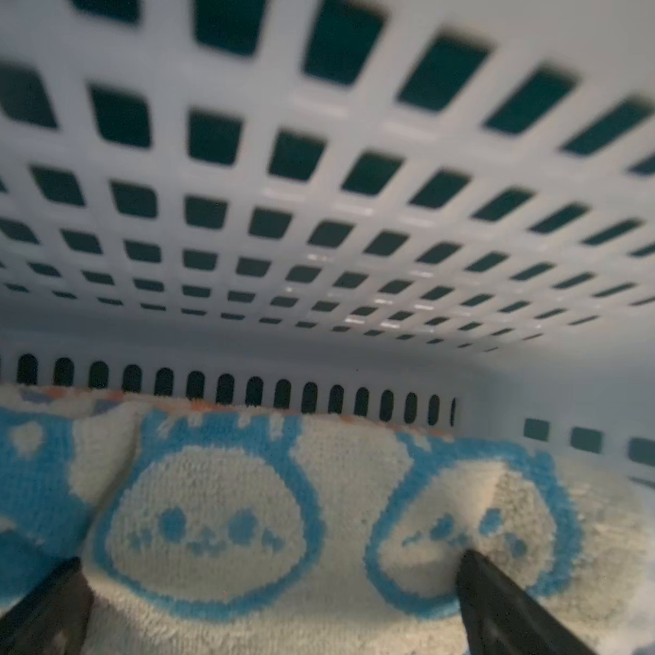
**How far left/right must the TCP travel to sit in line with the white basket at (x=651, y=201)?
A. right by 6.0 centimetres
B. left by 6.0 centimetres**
A

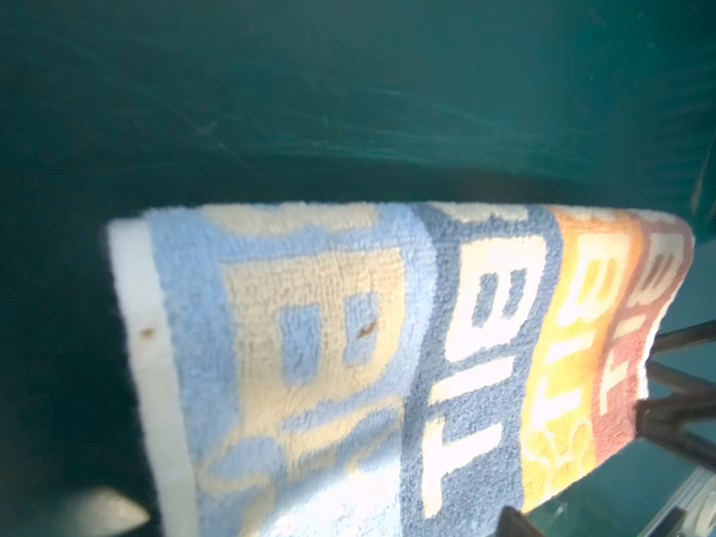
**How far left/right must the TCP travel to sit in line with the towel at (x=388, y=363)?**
right by 1.1 centimetres

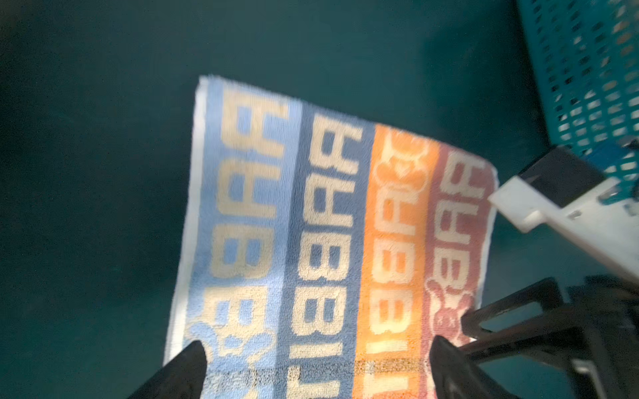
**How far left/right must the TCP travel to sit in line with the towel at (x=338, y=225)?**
right by 1.9 centimetres

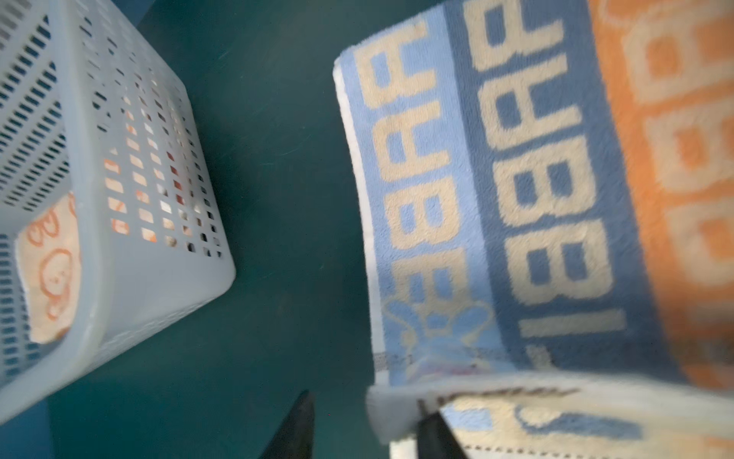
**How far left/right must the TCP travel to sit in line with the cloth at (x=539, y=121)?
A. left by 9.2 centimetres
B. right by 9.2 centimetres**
B

